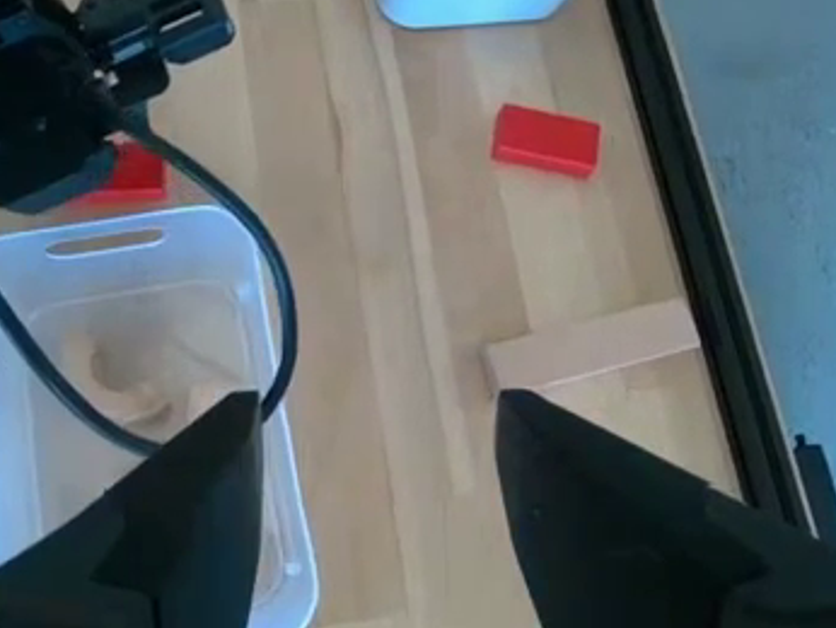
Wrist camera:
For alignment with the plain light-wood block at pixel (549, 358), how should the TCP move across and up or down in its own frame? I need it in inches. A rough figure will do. Move the gripper 5 in to the right and 5 in down.
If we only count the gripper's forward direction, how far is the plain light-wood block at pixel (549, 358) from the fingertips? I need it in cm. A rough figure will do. 30 cm more.
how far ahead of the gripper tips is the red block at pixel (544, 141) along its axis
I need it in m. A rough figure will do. 0.38 m forward.
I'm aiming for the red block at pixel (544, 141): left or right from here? Right, as far as I can tell.
